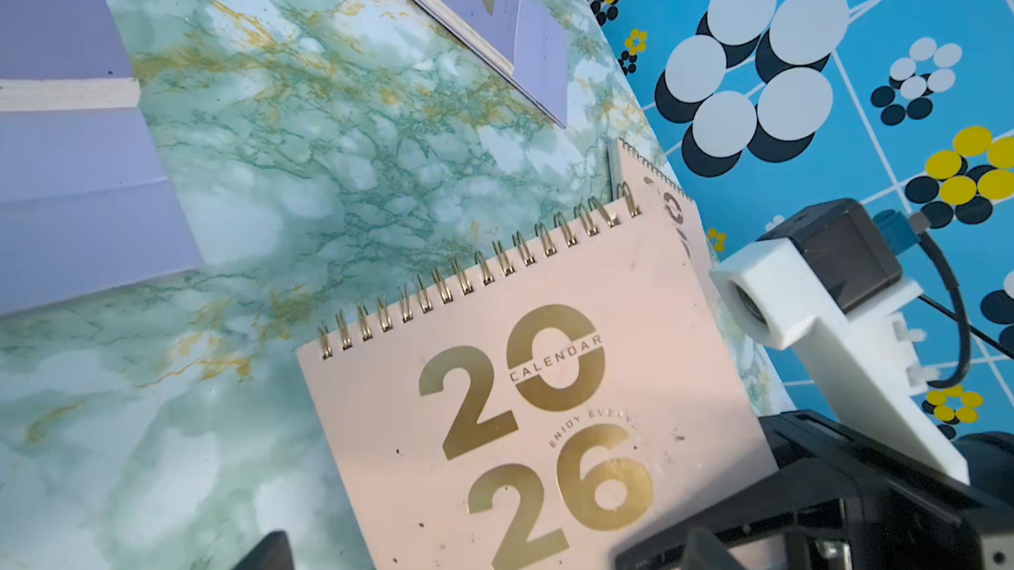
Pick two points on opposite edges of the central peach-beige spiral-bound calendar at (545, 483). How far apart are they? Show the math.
Real size ≈ 14.2 cm
Edges: (368, 548), (749, 409)
Size in pixels = sqrt((749 - 368)^2 + (548 - 409)^2) = 406 px
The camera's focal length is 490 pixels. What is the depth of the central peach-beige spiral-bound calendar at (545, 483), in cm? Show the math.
Depth = focal length * real size / size in pixels = 490 * 14.2 / 406 = 17.1 cm
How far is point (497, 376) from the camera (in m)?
0.17
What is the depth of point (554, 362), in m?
0.17
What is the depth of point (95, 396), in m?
0.17
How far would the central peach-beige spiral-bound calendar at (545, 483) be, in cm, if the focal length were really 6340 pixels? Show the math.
Depth = focal length * real size / size in pixels = 6340 * 14.2 / 406 = 221.7 cm
